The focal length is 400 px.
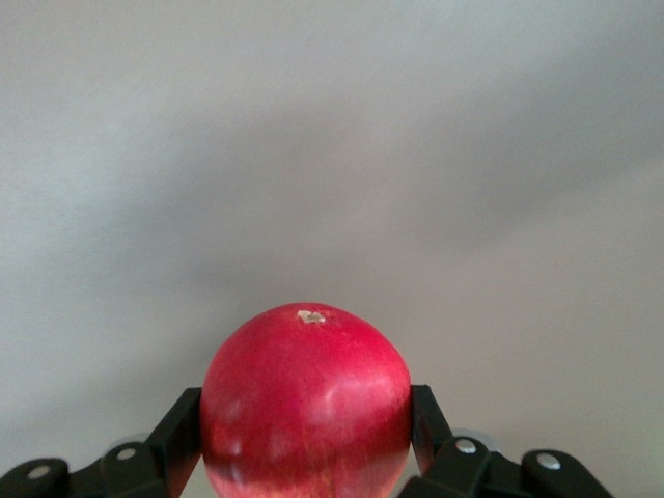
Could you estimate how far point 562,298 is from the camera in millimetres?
324

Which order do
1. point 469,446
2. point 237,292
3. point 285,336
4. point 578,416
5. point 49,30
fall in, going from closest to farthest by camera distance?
point 469,446, point 285,336, point 49,30, point 237,292, point 578,416

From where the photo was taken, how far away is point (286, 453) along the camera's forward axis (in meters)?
0.11

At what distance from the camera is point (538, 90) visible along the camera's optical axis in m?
0.26

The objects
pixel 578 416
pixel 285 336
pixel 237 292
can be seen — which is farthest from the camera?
pixel 578 416

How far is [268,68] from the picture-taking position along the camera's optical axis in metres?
0.26

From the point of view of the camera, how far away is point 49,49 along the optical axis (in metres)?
0.25

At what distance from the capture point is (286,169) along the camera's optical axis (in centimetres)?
28.3

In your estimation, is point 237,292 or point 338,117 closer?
point 338,117

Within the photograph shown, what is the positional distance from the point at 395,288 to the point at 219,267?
14.1 cm

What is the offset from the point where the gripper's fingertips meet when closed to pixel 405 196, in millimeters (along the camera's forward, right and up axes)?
(126, 62, 99)

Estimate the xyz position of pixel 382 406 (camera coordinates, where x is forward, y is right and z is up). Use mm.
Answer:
(124, 15, -48)

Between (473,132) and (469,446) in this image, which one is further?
(473,132)

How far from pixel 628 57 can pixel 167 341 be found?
39.6 cm

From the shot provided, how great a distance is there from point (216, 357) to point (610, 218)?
29.6 cm

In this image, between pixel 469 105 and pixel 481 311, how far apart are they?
164 mm

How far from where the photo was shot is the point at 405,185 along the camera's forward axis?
0.29 m

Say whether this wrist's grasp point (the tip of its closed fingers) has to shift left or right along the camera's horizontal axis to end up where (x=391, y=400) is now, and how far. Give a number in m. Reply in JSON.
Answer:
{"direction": "right", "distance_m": 0.029}

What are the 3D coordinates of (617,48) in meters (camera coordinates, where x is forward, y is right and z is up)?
(0.248, 0.177, 0.126)

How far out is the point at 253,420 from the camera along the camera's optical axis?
0.12 metres

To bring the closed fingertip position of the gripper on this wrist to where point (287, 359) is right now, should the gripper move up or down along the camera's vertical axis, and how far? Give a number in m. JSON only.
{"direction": "up", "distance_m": 0.027}

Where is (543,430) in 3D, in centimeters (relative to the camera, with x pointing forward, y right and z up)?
(38.5, 20.2, -17.4)

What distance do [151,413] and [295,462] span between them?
1.071ft

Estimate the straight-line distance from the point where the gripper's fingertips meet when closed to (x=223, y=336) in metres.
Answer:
0.20

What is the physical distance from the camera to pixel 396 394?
0.429 feet

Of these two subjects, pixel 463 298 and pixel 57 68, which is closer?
pixel 57 68

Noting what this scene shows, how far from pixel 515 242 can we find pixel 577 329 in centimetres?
10.5
